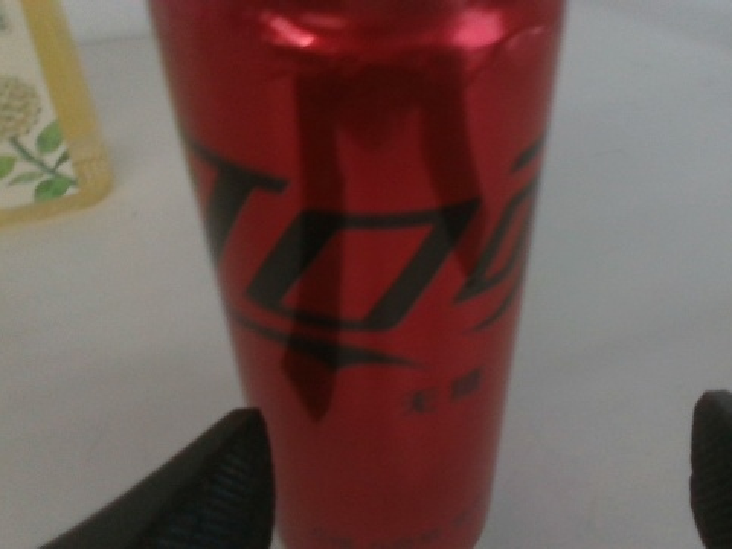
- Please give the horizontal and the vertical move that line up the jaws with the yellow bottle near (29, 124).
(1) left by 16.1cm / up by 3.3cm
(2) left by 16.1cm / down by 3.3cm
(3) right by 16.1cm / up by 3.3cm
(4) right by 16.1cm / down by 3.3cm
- (1)
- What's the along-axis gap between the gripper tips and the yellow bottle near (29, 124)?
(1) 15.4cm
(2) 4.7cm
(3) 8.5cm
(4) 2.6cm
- (1)
